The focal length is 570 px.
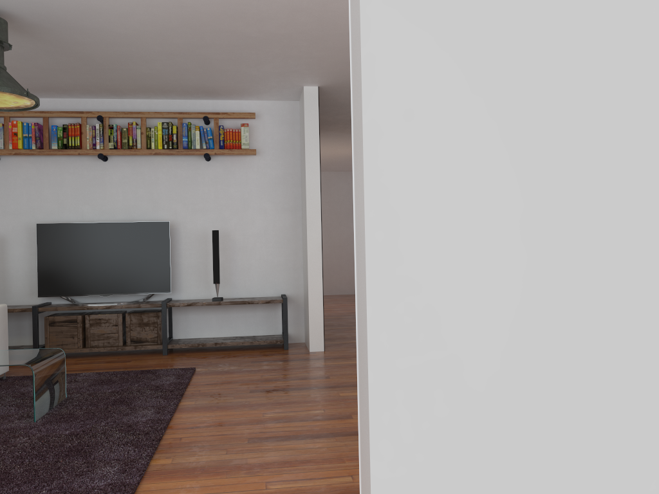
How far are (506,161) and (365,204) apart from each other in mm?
254

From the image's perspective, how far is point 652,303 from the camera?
1004 millimetres

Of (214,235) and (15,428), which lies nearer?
(15,428)

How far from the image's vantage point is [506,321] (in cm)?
97

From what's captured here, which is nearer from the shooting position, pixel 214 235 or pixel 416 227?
pixel 416 227

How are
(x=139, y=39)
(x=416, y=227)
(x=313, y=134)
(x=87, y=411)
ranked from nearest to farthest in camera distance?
(x=416, y=227) < (x=87, y=411) < (x=139, y=39) < (x=313, y=134)

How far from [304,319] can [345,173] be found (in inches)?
244

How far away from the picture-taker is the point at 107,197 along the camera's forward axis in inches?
223

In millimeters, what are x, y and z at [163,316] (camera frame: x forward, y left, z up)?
(5368, 1565, -651)

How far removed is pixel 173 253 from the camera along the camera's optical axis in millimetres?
5750

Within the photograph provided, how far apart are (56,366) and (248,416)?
1317mm

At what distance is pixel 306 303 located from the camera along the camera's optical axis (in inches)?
223

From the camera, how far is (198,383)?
4231mm

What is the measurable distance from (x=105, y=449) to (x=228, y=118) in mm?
3668

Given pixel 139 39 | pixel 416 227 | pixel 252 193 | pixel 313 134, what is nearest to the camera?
pixel 416 227

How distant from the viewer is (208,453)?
2776 mm

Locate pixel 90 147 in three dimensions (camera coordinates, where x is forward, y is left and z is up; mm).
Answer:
(5492, 2301, 957)

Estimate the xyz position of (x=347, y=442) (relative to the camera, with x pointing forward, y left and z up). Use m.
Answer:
(2.89, -0.09, -0.99)

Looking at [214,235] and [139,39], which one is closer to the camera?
[139,39]

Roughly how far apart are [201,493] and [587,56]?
2.12 m

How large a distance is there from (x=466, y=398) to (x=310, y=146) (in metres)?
4.61

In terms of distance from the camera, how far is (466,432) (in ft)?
3.15

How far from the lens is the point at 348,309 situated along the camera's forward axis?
8.86m
